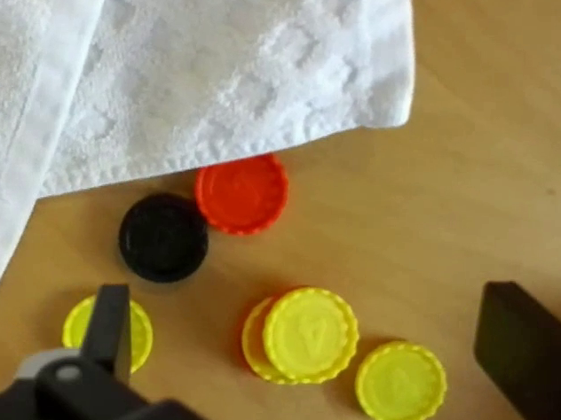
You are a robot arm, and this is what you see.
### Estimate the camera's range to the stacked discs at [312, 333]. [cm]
21.8

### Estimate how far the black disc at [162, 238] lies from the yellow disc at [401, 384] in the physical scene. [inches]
4.0

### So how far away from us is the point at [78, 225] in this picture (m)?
0.223

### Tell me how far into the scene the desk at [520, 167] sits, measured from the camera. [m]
0.237

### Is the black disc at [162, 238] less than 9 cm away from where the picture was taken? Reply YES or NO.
NO

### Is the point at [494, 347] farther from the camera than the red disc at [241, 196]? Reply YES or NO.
NO

